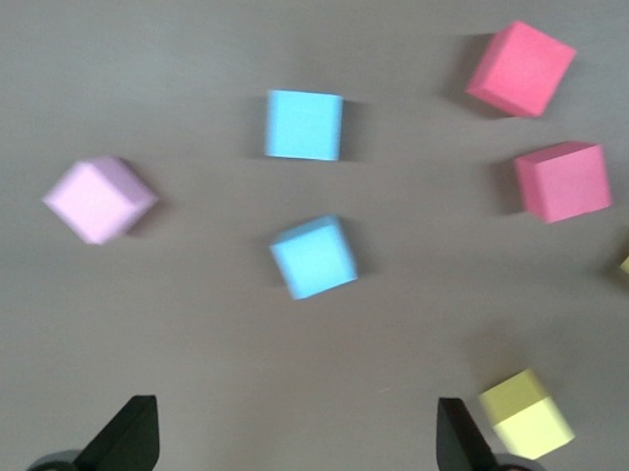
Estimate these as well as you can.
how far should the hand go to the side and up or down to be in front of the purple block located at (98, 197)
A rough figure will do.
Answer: 21 cm to the left, 8 cm up.
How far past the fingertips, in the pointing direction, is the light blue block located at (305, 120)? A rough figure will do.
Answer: 29 cm.
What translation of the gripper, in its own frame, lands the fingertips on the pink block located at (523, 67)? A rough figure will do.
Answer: 18 cm to the right, 20 cm up, 27 cm forward.
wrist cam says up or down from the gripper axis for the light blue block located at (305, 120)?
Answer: Up.
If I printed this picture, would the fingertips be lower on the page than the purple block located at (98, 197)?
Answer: Yes.
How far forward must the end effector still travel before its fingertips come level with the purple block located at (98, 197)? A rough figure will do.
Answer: 31 cm.
